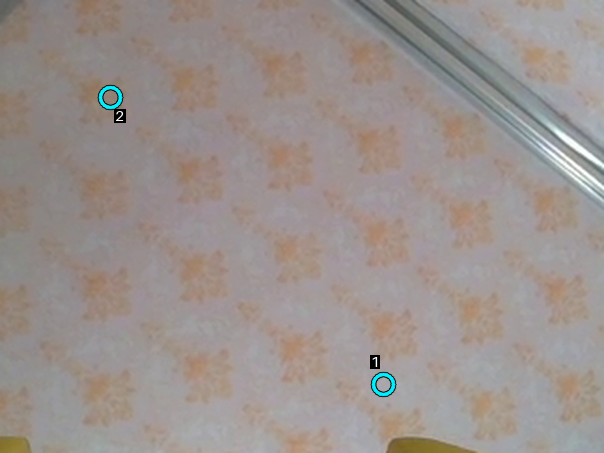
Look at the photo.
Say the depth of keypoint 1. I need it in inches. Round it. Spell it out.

Twenty-nine inches.

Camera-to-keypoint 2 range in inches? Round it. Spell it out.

Twenty-eight inches.

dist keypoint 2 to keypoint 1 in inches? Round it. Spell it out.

Fifteen inches.

